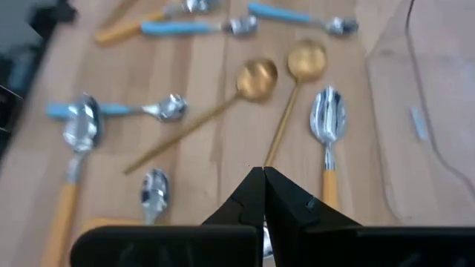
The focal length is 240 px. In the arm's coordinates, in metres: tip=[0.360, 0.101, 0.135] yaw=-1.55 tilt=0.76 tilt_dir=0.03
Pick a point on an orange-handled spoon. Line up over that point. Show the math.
Orange-handled spoon: pixel (329, 118)
Spot straight below the gripper: (251, 206)
Error right in the image ≈ 0.086 m
Error up in the image ≈ 0.093 m
Image right, in the arm's axes = (cos(yaw), sin(yaw)) = (cos(-1.55), sin(-1.55)) = (0.021, -1.000)
Image up, in the arm's axes = (-sin(yaw), cos(yaw)) = (1.000, 0.021)
Move = error right × image right + error up × image up = 0.086 × (0.021, -1.000) + 0.093 × (1.000, 0.021) = (0.095, -0.084) m
Goal = tip + move = (0.360, 0.101) + (0.095, -0.084) = (0.455, 0.017) m
Length of the move = √(0.095² + (-0.084)²) = 0.127 m
Already lined up (within 0.02 m)? 0.127 ≥ 0.02, so no
